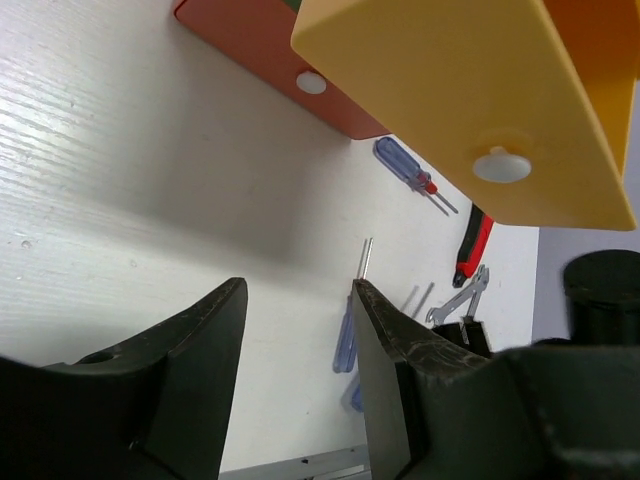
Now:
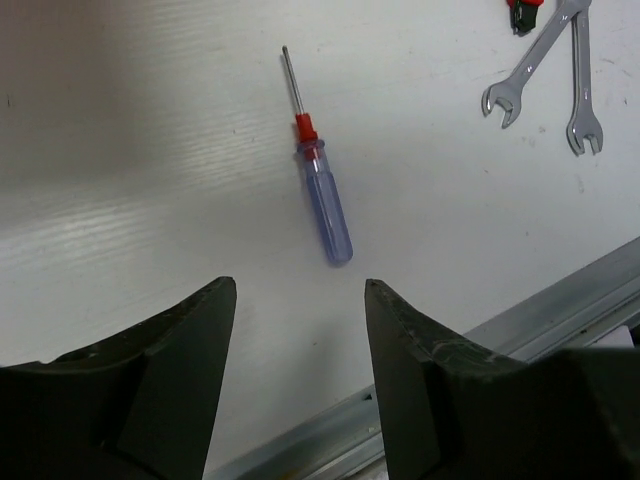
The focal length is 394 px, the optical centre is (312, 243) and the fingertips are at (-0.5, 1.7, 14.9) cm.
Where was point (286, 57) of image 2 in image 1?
[369, 243]
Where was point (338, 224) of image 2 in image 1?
[348, 348]
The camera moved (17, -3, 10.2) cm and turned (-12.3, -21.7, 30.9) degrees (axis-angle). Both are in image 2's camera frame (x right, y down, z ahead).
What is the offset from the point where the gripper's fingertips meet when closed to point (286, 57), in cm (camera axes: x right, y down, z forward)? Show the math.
In image 1: (369, 243)
Lens distortion: small
Without the rotation = (369, 243) rotated by (12.3, 21.7, -30.9) degrees = (501, 75)
Shift in x = 501 - 286 = 215 px
Pixels from centre = 501 - 312 = 189 px
Depth = (focal length × move right - pixels from centre × move ahead) / shift = (394 × 17 - 189 × 10.2) / 215 = (6698 - 1927.8) / 215 = 4770.2 / 215 = 22.2 cm
Right of the camera = (x - centre x) × depth / focal length = (286 - 312) × 22.2 / 394 = -1.5 cm
Down from the camera = (y - centre y) × depth / focal length = (57 - 243) × 22.2 / 394 = -10.5 cm
From the fingertips = (right, down, depth) - fingertips = (-1.5, -10.5, 22.2) - (-0.5, 1.7, 14.9) = (-1.0, -12.2, 7.3) cm
Would closing now pinch that exact spot? no
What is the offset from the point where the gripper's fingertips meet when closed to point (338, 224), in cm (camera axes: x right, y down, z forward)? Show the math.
In image 1: (348, 348)
Lens distortion: small
Without the rotation = (348, 348) rotated by (12.3, 21.7, -30.9) degrees = (535, 193)
Shift in x = 535 - 338 = 197 px
Pixels from centre = 535 - 312 = 223 px
Depth = (focal length × move right - pixels from centre × move ahead) / shift = (394 × 17 - 223 × 10.2) / 197 = (6698 - 2274.6) / 197 = 4423.4 / 197 = 22.5 cm
Right of the camera = (x - centre x) × depth / focal length = (338 - 312) × 22.5 / 394 = 1.5 cm
Down from the camera = (y - centre y) × depth / focal length = (224 - 243) × 22.5 / 394 = -1.1 cm
From the fingertips = (right, down, depth) - fingertips = (1.5, -1.1, 22.5) - (-0.5, 1.7, 14.9) = (2.0, -2.8, 7.6) cm
Would closing now pinch that exact spot? no
